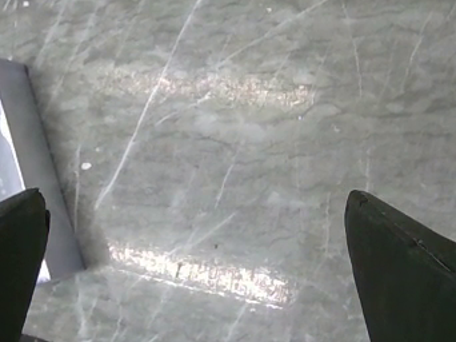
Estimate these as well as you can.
What is the remaining forward travel for the fingers to reach the grey bar?
[A] 14 cm
[B] 1 cm
[C] 7 cm
[D] 3 cm
Answer: A
The grey bar, relative to the gripper: left side or right side?
[A] left
[B] right
Answer: A
